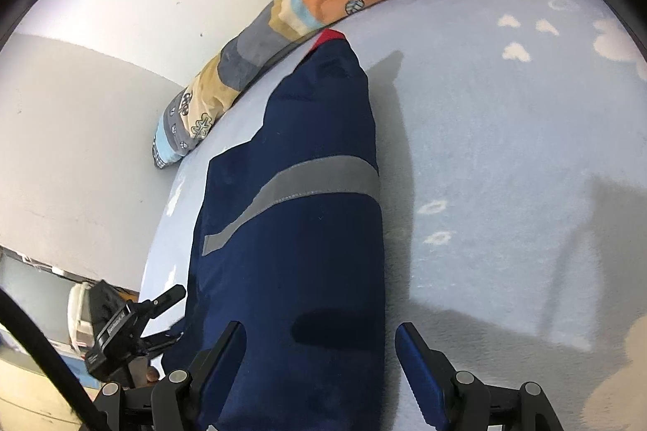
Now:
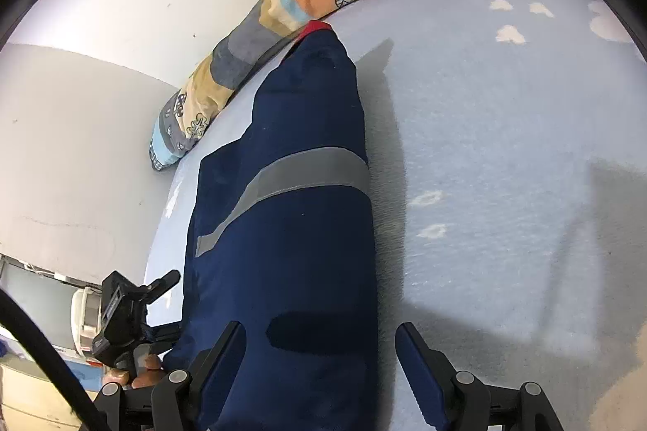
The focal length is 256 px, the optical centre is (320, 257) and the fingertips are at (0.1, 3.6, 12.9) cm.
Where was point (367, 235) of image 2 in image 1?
[377, 241]
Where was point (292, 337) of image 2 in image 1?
[298, 335]
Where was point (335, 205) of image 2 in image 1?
[350, 212]
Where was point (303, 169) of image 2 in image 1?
[318, 175]
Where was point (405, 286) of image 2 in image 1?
[411, 288]
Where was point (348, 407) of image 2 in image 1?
[356, 401]
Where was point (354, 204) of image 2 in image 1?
[366, 211]
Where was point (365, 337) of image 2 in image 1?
[371, 335]
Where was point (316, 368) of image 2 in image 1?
[322, 364]
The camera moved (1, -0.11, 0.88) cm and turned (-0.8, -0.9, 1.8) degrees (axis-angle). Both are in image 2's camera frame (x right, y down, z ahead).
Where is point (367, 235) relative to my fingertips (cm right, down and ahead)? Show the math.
Same point in image 1: (377, 241)
Lens distortion: small
Corrected for the turn = (377, 241) rotated by (0.8, 0.9, -1.8) degrees = (381, 235)
Disparity in x = 381 - 367 = 14 px
Pixels from centre = 381 - 320 = 61 px
Depth = (focal length × move right - pixels from centre × move ahead) / disparity = (256 × 1 - 61 × 0.88) / 14 = (256 - 53.68) / 14 = 202.32 / 14 = 14.5 cm
Right of the camera = (x - centre x) × depth / focal length = (367 - 320) × 14.5 / 256 = 2.7 cm
Down from the camera = (y - centre y) × depth / focal length = (235 - 257) × 14.5 / 256 = -1.2 cm
From the fingertips = (right, down, depth) - fingertips = (2.7, -1.2, 14.5) - (0.1, 3.6, 12.9) = (2.6, -4.8, 1.6) cm
If I closed now, would that point be between the fingertips? no
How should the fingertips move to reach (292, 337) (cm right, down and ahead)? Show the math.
Same point in image 1: (298, 335)
Lens distortion: too large to triangulate
Estimated depth ≈ 12.1 cm
Right of the camera = (x - centre x) × depth / focal length = (292 - 320) × 12.1 / 256 = -1.3 cm
Down from the camera = (y - centre y) × depth / focal length = (337 - 257) × 12.1 / 256 = 3.8 cm
From the fingertips = (right, down, depth) - fingertips = (-1.3, 3.8, 12.1) - (0.1, 3.6, 12.9) = (-1.4, 0.2, -0.8) cm
If I closed now, would that point be between the fingertips? yes
